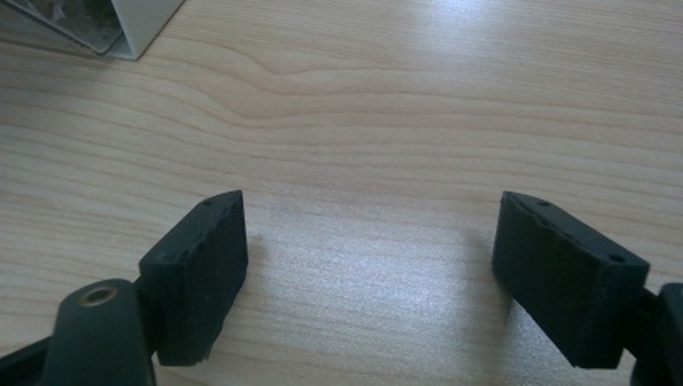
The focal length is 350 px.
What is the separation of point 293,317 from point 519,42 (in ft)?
0.486

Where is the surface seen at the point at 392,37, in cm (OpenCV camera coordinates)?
(2.3, -6.9, 15.5)

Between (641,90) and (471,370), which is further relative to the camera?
(641,90)

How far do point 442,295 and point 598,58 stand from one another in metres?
0.128

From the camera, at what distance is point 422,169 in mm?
122

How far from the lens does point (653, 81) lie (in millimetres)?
142

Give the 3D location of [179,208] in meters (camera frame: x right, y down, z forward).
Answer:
(-0.053, 0.005, 0.115)

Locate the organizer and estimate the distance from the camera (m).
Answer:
[121,28], 0.142 m

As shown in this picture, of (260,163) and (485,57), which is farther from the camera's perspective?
(485,57)

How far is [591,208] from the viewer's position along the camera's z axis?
0.378 feet

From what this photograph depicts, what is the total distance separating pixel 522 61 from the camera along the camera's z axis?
0.486 ft

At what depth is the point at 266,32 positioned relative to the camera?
0.514 feet

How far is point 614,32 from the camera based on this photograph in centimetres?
15.7

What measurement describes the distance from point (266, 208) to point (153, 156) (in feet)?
0.154

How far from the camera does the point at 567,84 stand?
0.466ft

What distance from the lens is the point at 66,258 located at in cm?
10.6

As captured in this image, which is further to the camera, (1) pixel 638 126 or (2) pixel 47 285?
(1) pixel 638 126

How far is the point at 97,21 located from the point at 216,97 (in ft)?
0.178
